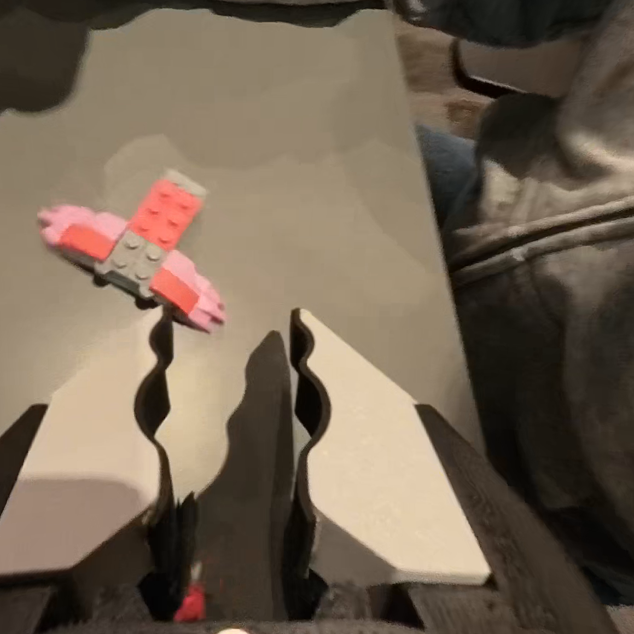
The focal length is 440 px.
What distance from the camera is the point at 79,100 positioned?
16.0cm

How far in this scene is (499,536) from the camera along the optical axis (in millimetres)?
71

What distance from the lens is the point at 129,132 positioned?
16.6cm

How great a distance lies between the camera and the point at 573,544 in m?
0.261

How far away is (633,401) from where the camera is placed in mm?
187

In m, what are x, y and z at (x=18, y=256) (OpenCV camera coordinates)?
(-0.100, -0.020, 0.131)

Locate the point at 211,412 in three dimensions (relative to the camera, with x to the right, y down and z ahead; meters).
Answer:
(-0.038, 0.034, 0.145)

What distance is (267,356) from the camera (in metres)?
0.162

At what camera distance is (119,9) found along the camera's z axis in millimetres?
182

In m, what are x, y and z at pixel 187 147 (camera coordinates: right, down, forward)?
(-0.054, -0.066, 0.176)

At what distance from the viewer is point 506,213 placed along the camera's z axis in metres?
0.235

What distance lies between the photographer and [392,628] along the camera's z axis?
2.04 inches
